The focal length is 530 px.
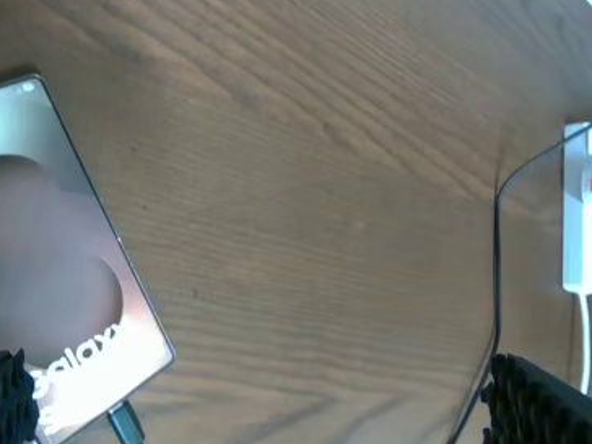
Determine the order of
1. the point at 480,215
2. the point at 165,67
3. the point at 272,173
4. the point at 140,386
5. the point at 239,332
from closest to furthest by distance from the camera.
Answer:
the point at 140,386, the point at 165,67, the point at 239,332, the point at 272,173, the point at 480,215

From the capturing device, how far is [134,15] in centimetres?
28.3

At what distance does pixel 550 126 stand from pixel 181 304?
540mm

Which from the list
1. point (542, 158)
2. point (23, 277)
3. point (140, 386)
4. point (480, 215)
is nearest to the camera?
point (23, 277)

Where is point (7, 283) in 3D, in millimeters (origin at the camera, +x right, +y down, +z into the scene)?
(-129, 28, 231)

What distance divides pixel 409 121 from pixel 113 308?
297mm

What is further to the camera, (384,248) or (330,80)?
(384,248)

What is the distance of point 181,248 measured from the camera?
0.298 meters

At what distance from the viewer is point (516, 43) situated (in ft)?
1.967

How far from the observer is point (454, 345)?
0.481 m

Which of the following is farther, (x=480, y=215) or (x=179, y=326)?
(x=480, y=215)

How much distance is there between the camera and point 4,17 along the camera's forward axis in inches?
9.35

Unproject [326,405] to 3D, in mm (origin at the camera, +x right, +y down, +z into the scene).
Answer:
(20, 126, 371)

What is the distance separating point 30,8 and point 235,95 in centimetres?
12.5

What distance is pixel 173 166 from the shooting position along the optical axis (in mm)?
297

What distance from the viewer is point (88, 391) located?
253mm

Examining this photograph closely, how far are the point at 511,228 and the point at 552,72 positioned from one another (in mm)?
238

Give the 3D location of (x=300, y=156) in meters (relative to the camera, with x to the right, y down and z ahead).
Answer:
(0.002, -0.045, 0.364)

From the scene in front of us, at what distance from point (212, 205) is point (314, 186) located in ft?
0.286

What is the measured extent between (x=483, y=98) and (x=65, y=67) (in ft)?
1.385

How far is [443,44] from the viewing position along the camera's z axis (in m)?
0.495

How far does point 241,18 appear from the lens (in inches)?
13.14
